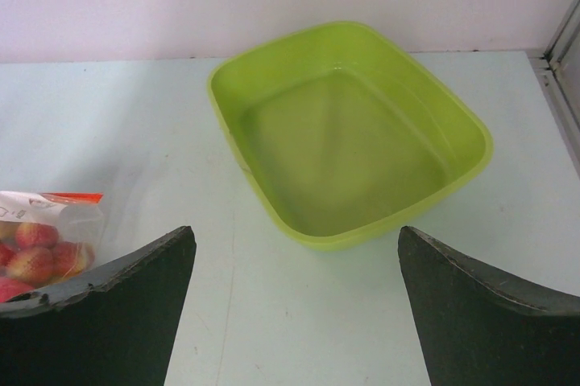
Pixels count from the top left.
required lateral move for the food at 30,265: left
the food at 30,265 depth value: 0.33 metres
